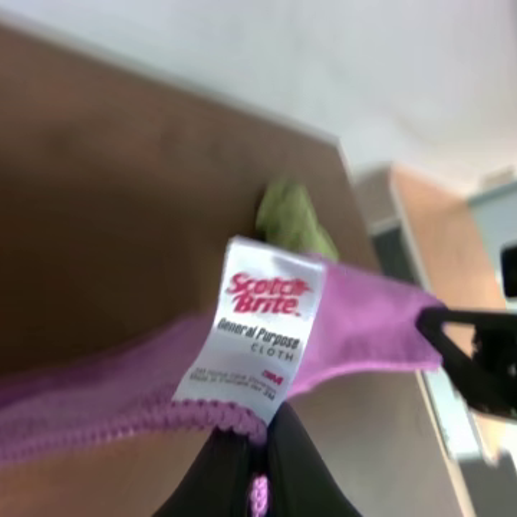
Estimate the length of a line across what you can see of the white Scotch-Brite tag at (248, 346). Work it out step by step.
Actual size ~ 3.1 cm
Edge pixels: (229, 401), (283, 251)
Size in pixels = sqrt((283 - 229)**2 + (401 - 251)**2) = 159 px
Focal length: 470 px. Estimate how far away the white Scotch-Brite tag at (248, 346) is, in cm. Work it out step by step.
Depth = focal length * actual size / size in pixels = 470 * 3.1 / 159 = 9.2 cm
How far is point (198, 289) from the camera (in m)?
0.46
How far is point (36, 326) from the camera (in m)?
0.31
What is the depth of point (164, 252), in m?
0.44
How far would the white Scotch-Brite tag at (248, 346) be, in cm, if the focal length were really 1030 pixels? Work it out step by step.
Depth = focal length * actual size / size in pixels = 1030 * 3.1 / 159 = 20.1 cm
